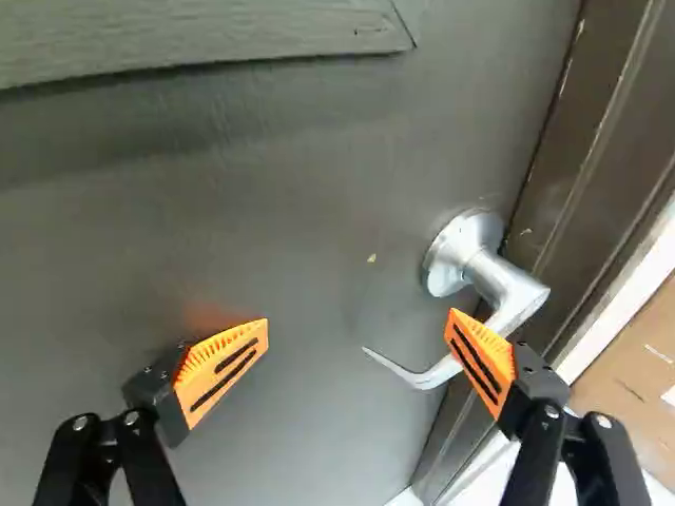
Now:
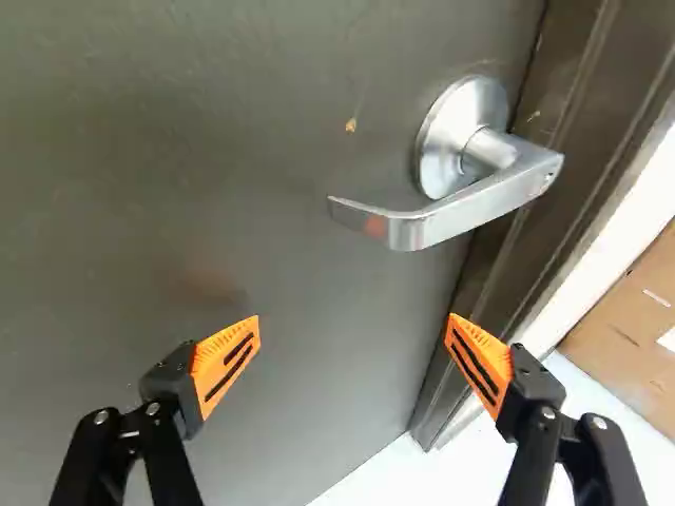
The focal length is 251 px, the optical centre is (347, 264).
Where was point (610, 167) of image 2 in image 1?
[595, 282]
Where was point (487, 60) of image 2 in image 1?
[487, 195]
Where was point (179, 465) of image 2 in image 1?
on the gripper
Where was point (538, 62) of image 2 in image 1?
[530, 190]
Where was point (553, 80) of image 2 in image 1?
[543, 206]
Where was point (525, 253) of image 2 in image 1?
[524, 337]
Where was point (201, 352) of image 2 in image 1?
moved
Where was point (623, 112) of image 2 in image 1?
[605, 242]
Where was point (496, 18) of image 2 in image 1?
[493, 167]
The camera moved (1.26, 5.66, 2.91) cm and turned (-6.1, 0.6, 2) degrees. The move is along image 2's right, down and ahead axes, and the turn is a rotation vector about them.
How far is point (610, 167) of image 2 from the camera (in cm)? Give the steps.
Same point in image 1: (595, 282)
Lens distortion: too large to triangulate
Estimated depth ≈ 17.6 cm
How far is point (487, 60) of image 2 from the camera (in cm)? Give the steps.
Same point in image 1: (487, 195)
Lens distortion: small
Corrected for the turn = (487, 195) rotated by (6.1, -0.6, -2) degrees = (486, 161)
Parallax in y = 161 − 60 = 101 px
Pixels from centre = 161 − 264 = -103 px
Depth = (focal length × move down − pixels from centre × move ahead) ÷ parallax = (251 × 5.66 − (-103) × 2.91) ÷ 101 = (1420.66 − (-299.73)) ÷ 101 = 1720.39 ÷ 101 = 17.0 cm
